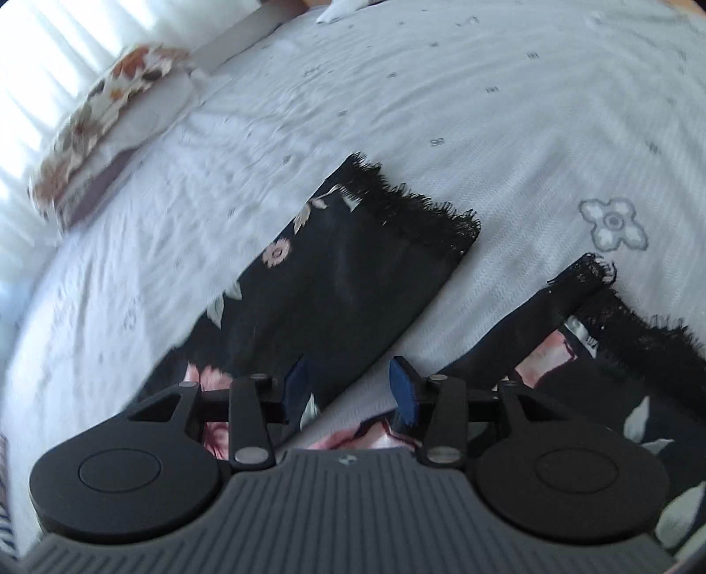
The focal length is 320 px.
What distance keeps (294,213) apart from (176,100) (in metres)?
0.885

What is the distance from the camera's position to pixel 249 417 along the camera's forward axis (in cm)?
7.1

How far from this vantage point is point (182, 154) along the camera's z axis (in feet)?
1.885

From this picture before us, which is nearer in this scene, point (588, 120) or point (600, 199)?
point (600, 199)

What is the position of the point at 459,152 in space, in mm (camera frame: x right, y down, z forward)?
(79, -92, 216)

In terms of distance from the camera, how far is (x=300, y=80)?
0.473 m

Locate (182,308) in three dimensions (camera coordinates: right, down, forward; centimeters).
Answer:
(-15.3, 2.5, 27.5)

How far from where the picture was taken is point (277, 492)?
0.047 m

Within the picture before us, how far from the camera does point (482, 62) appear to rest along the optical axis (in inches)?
10.38

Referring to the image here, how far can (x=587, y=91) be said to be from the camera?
181 millimetres

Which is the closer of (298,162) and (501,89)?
(501,89)

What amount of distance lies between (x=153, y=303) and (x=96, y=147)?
823 millimetres

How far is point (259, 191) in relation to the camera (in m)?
0.320

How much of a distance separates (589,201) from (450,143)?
0.115 metres

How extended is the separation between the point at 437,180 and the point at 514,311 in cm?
11.1

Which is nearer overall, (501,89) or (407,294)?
(407,294)

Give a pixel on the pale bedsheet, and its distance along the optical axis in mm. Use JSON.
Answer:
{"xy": [507, 110], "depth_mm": 214}

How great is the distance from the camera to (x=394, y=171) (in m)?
0.237
